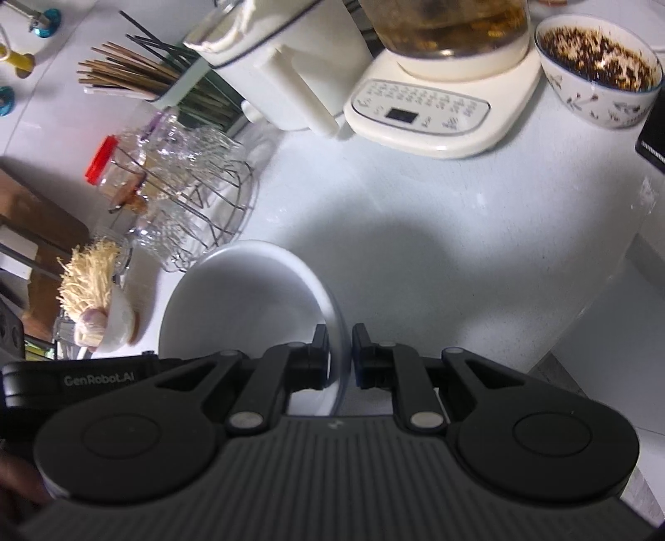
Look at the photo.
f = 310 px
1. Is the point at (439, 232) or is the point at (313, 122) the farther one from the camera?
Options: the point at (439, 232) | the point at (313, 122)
the point at (313, 122)
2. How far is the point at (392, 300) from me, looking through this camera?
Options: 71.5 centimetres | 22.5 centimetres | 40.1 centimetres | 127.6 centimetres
22.5 centimetres
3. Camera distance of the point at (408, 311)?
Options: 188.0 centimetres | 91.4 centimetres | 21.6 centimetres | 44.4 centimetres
21.6 centimetres
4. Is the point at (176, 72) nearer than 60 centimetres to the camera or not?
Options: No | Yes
Yes
